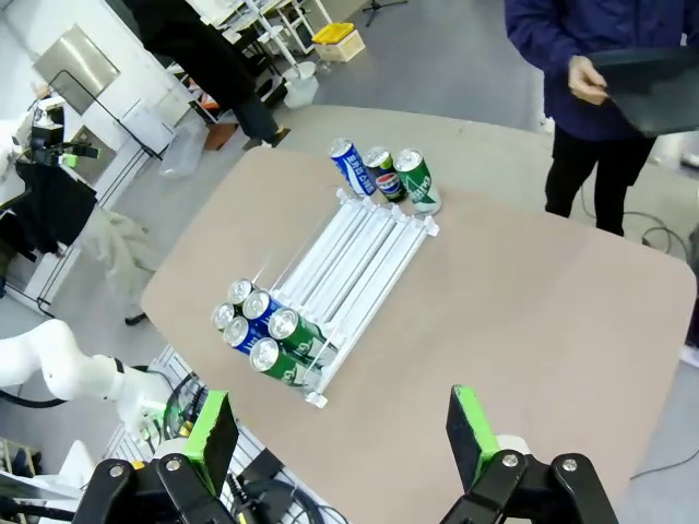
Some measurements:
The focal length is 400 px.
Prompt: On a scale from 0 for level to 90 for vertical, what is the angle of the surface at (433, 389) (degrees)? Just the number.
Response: 0

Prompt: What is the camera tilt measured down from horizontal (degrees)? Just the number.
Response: 49

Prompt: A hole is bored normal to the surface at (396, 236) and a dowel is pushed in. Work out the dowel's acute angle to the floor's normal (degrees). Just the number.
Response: 4

